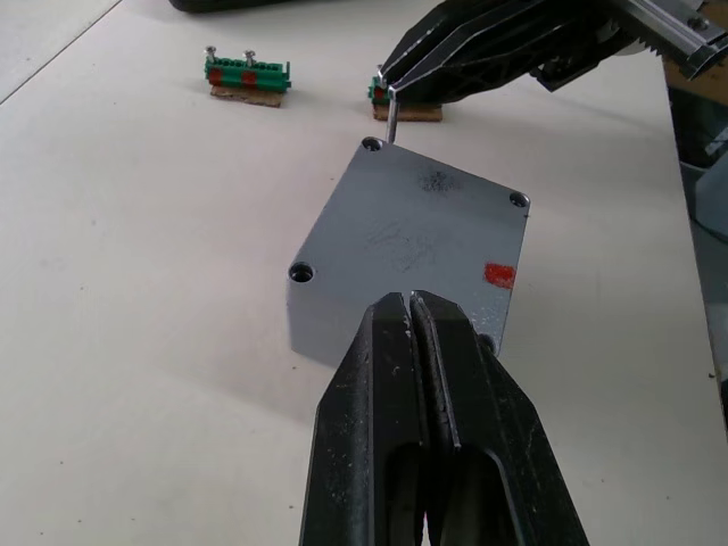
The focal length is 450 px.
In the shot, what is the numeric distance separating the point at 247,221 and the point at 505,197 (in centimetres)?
12.2

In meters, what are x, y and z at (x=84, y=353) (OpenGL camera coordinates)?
(-0.111, -0.032, -0.174)

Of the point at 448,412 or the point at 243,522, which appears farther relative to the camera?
the point at 243,522

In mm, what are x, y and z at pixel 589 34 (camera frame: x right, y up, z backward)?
(75, 79, -148)

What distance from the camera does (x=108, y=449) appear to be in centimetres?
15.7

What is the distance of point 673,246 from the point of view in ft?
0.83

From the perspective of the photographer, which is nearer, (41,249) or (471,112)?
(41,249)

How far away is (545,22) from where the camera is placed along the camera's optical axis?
0.14 m

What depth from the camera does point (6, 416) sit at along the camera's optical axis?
0.16 m

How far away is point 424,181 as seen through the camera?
171 millimetres

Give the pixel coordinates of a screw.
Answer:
(389,117)

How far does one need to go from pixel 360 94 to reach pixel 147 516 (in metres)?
0.25

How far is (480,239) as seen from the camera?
159 millimetres

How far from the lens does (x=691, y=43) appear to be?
13.1 cm

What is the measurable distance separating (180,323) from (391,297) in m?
0.13

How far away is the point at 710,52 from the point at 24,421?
25.3 centimetres

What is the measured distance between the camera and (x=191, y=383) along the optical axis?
0.17m

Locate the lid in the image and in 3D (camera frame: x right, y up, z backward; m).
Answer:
(415, 245), at (0.017, 0.009, -0.155)

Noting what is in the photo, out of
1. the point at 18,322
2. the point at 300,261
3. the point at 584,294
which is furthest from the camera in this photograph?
the point at 584,294
